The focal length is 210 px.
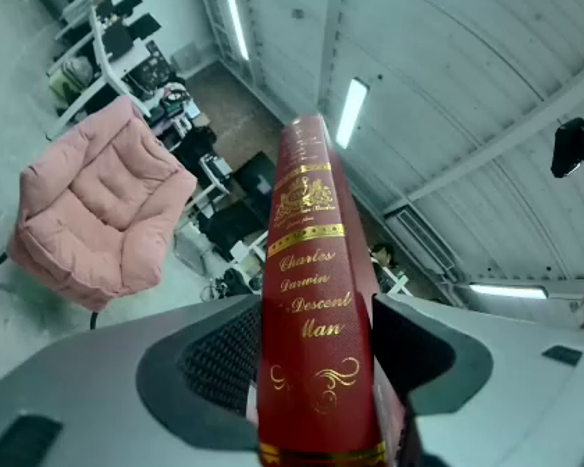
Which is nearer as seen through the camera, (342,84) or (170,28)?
(342,84)

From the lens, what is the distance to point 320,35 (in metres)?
1.779

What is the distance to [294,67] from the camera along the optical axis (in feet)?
8.917

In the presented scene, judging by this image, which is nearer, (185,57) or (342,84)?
(342,84)

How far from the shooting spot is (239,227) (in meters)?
2.334

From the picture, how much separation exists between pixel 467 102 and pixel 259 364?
205.9cm

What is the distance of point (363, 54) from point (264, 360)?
249.8cm

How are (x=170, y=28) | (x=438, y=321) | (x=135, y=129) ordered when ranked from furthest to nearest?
(x=170, y=28) → (x=135, y=129) → (x=438, y=321)

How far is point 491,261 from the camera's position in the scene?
86.73 inches

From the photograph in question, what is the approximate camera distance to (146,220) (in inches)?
36.46

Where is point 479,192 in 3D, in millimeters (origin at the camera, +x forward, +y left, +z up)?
(1683, -1944, 343)

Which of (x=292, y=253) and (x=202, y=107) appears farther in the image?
(x=202, y=107)

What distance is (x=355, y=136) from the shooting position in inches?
114.41

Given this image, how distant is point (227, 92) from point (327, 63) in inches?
117.24

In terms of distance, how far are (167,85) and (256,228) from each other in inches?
81.34

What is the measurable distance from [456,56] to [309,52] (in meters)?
2.005

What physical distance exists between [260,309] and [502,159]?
2186 millimetres

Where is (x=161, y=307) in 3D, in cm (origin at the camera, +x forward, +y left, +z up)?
(144.9, 94.5, -56.9)

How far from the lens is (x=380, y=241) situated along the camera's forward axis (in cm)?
355.8

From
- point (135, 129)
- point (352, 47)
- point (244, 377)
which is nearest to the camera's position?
point (244, 377)

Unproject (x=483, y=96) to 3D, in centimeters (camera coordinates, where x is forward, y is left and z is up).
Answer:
(98.4, -144.3, 97.0)

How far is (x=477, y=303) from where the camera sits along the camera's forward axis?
2.977 m

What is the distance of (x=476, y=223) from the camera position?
2012mm
